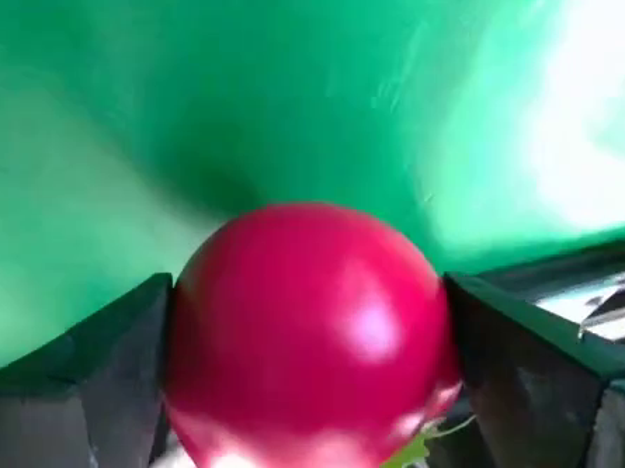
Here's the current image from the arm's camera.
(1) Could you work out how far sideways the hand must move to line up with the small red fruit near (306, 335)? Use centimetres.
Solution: Left by 0.5 cm
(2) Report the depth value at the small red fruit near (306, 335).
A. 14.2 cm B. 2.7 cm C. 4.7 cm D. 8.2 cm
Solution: D.
